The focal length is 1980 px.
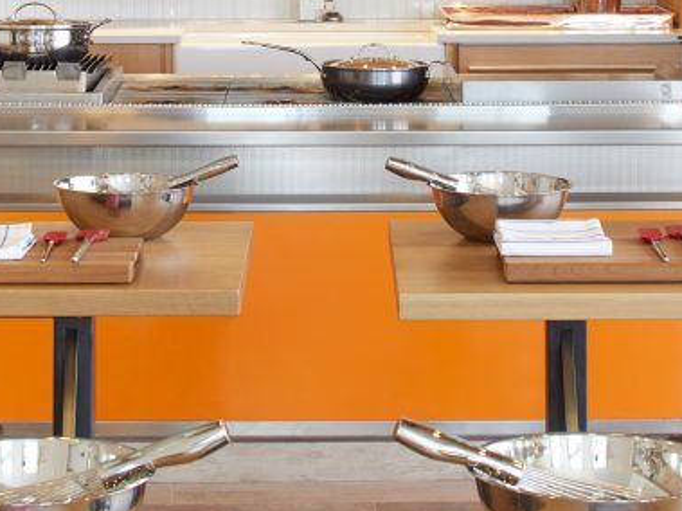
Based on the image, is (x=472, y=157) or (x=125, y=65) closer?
(x=472, y=157)

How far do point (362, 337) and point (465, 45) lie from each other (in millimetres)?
2356

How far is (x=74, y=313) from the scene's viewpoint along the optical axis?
10.0 feet

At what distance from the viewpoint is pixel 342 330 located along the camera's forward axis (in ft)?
15.1

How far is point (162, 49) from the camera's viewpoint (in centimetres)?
678

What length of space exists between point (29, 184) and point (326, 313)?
0.74 meters

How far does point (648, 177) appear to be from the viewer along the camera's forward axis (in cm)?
452

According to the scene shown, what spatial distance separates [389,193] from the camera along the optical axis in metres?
4.54

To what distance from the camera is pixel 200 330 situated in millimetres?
4618

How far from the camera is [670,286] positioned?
10.0 feet

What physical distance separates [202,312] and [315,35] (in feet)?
13.3

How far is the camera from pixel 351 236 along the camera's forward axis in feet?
14.9

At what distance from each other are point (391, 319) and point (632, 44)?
2.53 metres

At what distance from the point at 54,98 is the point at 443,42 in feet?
7.44

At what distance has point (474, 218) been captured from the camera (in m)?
3.32

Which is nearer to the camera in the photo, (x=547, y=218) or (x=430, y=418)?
(x=547, y=218)

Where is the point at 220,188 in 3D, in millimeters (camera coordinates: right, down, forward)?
(-276, -155, 4537)

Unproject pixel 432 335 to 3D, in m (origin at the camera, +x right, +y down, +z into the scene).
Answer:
(0.21, 0.18, 4.61)

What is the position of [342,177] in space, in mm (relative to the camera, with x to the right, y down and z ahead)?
(4, -179, 4522)

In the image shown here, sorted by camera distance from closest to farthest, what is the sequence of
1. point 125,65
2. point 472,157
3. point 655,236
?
point 655,236
point 472,157
point 125,65

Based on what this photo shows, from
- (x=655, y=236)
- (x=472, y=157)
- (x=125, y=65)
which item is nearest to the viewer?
(x=655, y=236)

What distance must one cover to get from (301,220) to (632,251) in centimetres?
146

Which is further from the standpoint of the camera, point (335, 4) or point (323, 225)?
point (335, 4)
